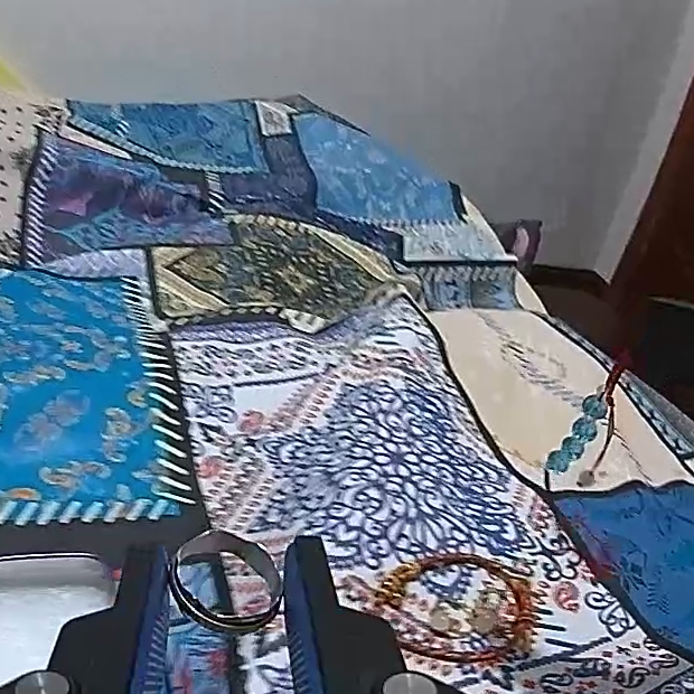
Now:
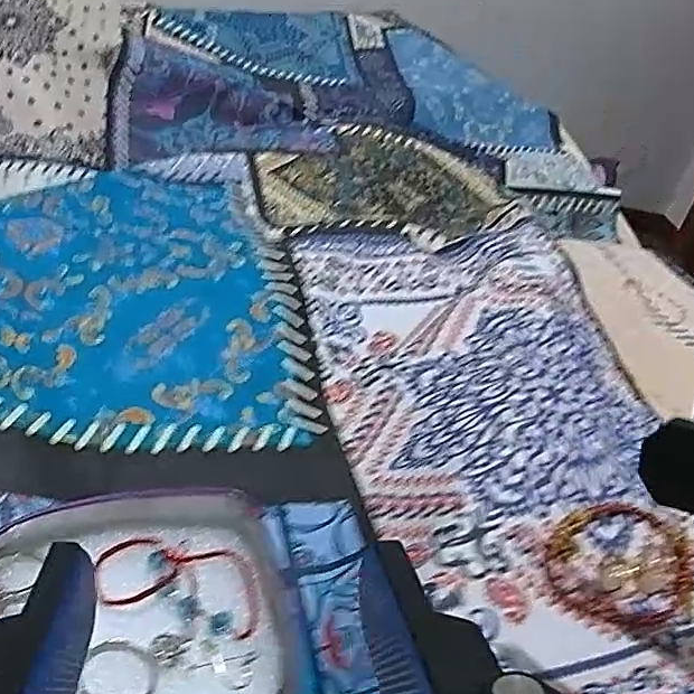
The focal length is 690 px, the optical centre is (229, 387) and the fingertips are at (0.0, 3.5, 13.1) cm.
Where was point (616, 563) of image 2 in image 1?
[451, 607]
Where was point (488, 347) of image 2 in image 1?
[341, 419]
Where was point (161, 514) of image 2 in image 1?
[31, 575]
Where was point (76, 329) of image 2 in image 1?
out of view
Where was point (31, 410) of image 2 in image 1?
out of view
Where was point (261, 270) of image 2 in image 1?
[142, 360]
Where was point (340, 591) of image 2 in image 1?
[195, 640]
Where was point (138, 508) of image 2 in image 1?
[10, 570]
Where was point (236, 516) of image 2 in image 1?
[98, 576]
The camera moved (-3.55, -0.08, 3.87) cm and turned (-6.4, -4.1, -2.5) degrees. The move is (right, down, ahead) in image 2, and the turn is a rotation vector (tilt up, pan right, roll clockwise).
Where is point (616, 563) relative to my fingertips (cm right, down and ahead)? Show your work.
Match in image 1: (451, 607)
Lens distortion: too large to triangulate
Depth ~ 20.4 cm
Right of the camera ~ 13.3 cm
Down from the camera ~ 6.0 cm
Offset = (right, down, depth) - fingertips = (13.3, 6.0, 20.4) - (0.0, 3.5, 13.1) = (13.3, 2.5, 7.3) cm
Would closing now pinch that exact spot? no
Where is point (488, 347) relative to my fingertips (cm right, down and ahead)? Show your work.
Match in image 1: (341, 419)
Lens distortion: too large to triangulate
Depth ~ 29.0 cm
Right of the camera ~ 11.5 cm
Down from the camera ~ -1.8 cm
Offset = (right, down, depth) - fingertips = (11.5, -1.8, 29.0) - (0.0, 3.5, 13.1) = (11.5, -5.3, 15.9) cm
Would closing now pinch that exact spot? no
